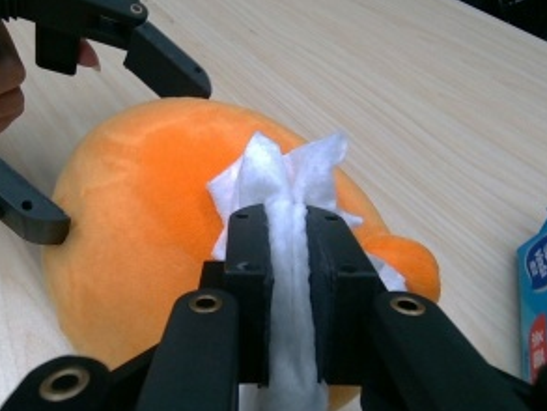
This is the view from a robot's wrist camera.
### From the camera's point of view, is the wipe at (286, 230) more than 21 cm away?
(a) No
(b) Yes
a

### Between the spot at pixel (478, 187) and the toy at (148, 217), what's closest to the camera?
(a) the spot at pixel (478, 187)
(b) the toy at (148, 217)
b

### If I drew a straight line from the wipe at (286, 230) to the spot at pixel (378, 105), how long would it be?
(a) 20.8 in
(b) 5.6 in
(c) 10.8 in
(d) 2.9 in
c

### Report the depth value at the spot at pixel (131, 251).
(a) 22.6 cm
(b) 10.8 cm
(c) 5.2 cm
b

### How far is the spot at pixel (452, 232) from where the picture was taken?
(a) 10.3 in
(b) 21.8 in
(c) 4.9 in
a

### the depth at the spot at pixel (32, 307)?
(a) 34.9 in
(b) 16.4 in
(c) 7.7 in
c

